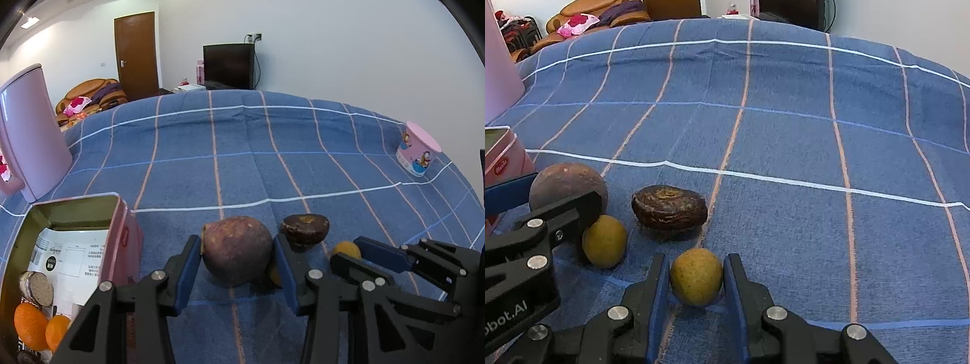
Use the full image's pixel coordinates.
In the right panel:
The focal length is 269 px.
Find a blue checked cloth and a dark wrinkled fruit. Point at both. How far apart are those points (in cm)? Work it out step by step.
Blue checked cloth: at (778, 136), depth ≈ 20.6 cm
Dark wrinkled fruit: at (670, 207), depth ≈ 13.7 cm
Gap across the image ≈ 9.6 cm
Depth gap = 20.6 − 13.7 = 6.9 cm
Distance = √(gap across the image² + depth gap²) = √(9.6² + 6.9²) = 11.8 cm
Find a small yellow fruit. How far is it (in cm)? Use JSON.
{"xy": [696, 276], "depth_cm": 11.4}
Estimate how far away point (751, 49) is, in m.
0.25
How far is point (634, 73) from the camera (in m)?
0.30
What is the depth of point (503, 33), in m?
2.51
